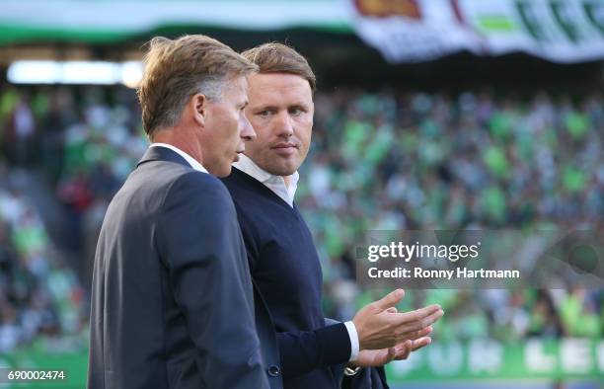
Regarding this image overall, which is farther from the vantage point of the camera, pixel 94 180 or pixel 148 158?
pixel 94 180

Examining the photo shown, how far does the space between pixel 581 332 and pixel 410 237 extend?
1830cm

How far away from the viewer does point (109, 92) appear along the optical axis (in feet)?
85.8

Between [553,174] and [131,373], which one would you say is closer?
[131,373]

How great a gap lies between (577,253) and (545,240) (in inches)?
40.6

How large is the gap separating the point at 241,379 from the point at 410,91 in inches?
956

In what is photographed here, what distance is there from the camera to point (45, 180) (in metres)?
25.2

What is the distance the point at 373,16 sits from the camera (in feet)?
87.7

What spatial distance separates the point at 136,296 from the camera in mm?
3855

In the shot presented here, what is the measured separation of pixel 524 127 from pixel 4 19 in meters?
7.48

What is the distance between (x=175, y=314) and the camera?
3.81 m

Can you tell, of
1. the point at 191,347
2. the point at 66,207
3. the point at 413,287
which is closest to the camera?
the point at 191,347

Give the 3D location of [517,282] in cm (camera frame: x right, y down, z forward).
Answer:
(70, 29, 690)

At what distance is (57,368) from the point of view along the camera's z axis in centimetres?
2056

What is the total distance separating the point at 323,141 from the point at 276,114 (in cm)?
2186

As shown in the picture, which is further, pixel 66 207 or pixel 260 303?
pixel 66 207

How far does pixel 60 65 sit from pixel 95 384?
2137cm

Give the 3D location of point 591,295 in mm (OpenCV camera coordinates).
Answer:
(3289, 1149, 24219)

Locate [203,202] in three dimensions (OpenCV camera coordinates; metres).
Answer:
(-0.17, 0.01, 3.77)

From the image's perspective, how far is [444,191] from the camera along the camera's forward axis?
87.7ft

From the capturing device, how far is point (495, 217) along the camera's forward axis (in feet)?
87.2

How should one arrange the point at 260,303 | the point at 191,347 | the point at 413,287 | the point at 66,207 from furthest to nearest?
1. the point at 66,207
2. the point at 413,287
3. the point at 260,303
4. the point at 191,347

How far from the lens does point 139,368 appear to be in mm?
3832
